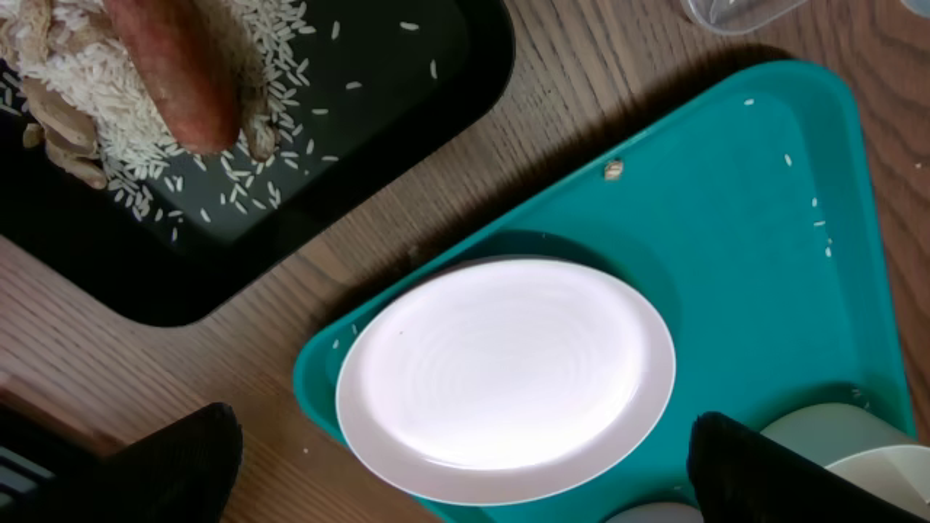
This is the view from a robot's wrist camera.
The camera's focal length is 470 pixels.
the teal tray at (x=699, y=227) distance from fingertips = 195 millimeters
gripper advance to level with the black tray at (x=160, y=281) = 110 millimeters
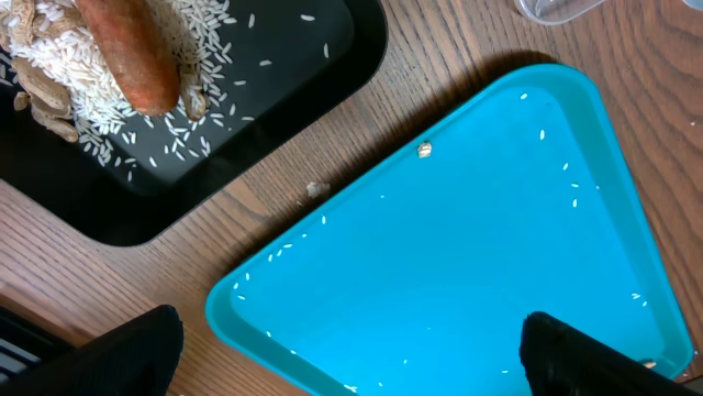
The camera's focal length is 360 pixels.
the teal tray at (x=481, y=234) distance from fingertips = 194 millimeters
gripper advance to level with the black tray at (x=118, y=210) = 111 millimeters
